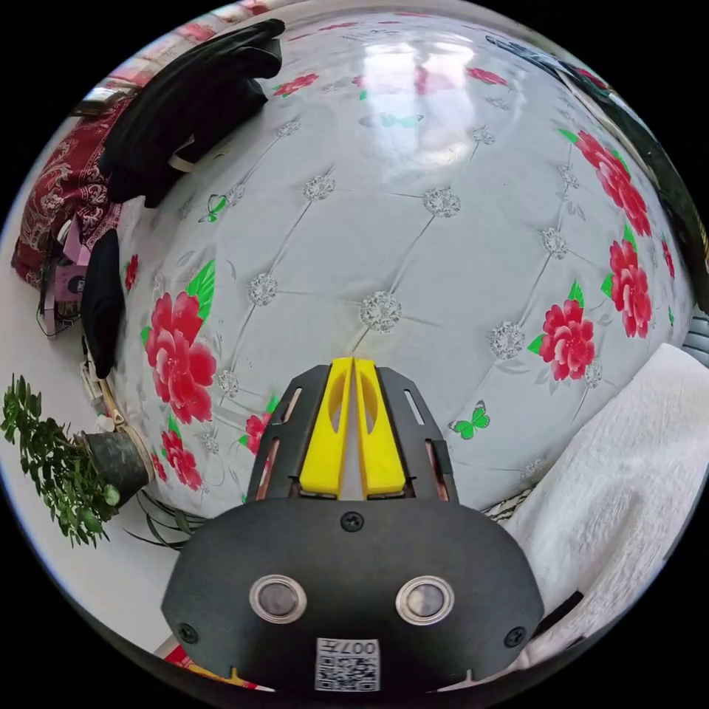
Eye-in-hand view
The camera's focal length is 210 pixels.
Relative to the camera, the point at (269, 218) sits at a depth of 8.4 inches.
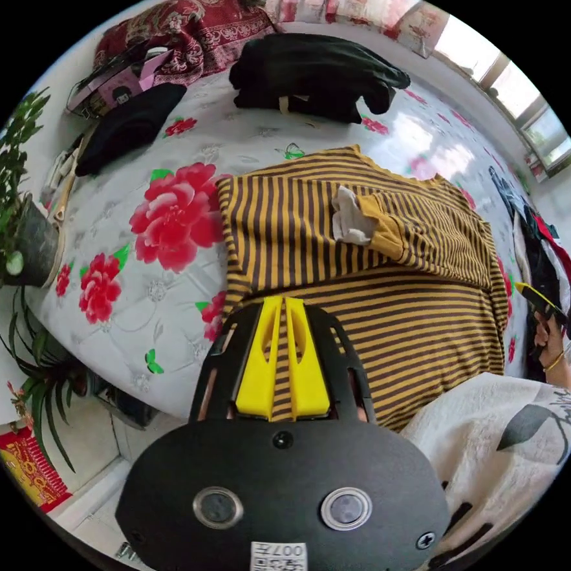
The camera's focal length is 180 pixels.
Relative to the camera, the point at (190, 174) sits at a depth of 12.5 inches.
